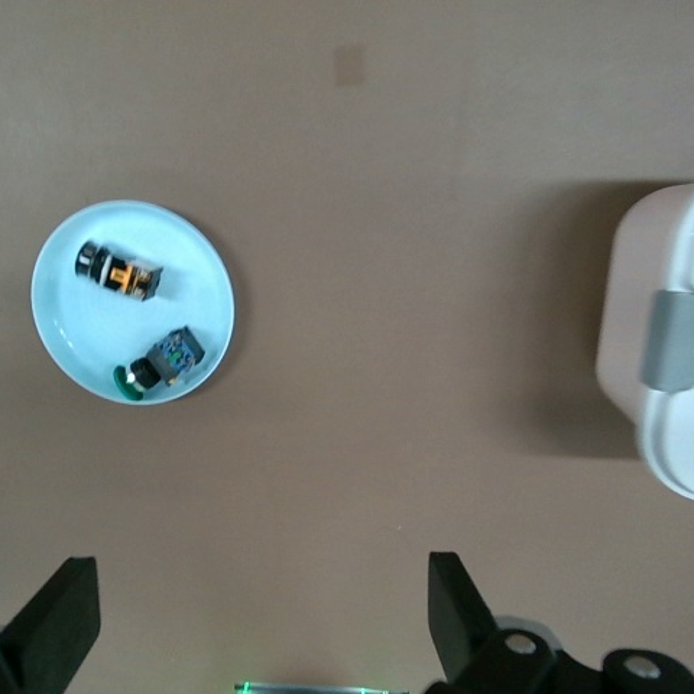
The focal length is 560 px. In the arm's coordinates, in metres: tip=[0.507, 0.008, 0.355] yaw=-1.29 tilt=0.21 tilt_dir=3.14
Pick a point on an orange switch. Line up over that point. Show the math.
Orange switch: pixel (117, 273)
Going straight down, the gripper lands at: (314, 305)
Gap right in the picture ~ -0.166 m
Gap up in the picture ~ 0.038 m
Picture right, in the arm's axes = (cos(yaw), sin(yaw)) = (cos(-1.29), sin(-1.29)) = (0.277, -0.961)
Picture up, in the arm's axes = (-sin(yaw), cos(yaw)) = (0.961, 0.277)
Move = gap right * picture right + gap up * picture up = -0.166 * (0.277, -0.961) + 0.038 * (0.961, 0.277) = (-0.009, 0.170) m
Goal = tip + move = (0.507, 0.008) + (-0.009, 0.170) = (0.498, 0.178) m
Length of the move = sqrt((-0.009)**2 + 0.170**2) = 0.170 m
Lined up to begin with (within 0.02 m)? 0.170 >= 0.02, so no
